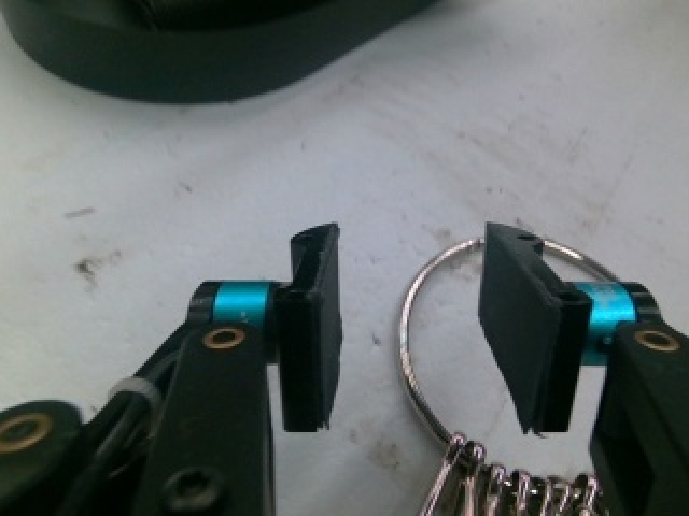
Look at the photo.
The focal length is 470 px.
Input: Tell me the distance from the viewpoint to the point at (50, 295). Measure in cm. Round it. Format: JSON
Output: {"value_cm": 14}
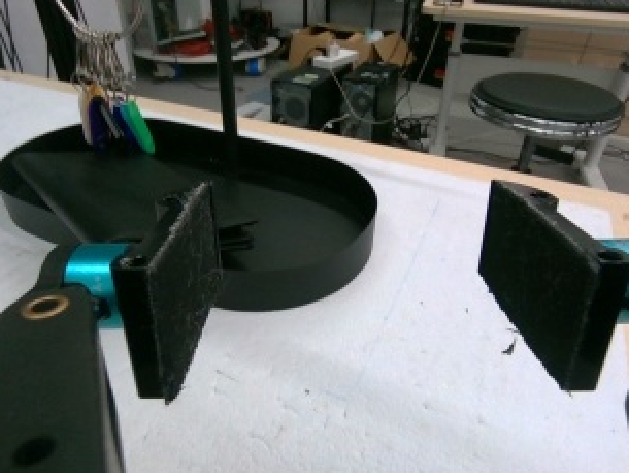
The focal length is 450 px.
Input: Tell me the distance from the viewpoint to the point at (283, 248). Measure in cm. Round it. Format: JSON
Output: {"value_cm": 30}
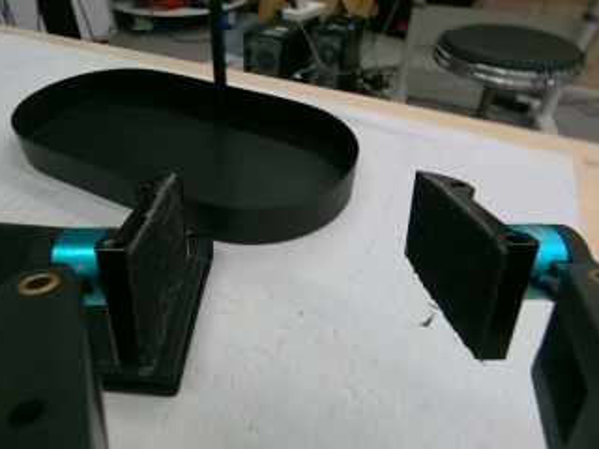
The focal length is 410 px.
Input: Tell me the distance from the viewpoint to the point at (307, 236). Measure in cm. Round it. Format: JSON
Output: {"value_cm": 27}
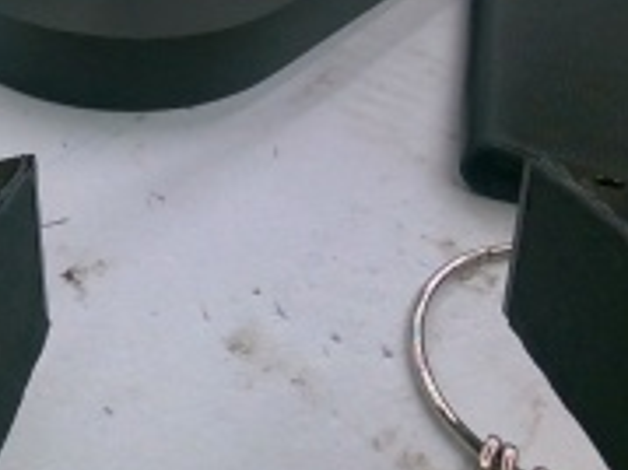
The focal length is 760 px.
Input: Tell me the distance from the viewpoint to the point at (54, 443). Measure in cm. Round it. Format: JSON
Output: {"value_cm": 17}
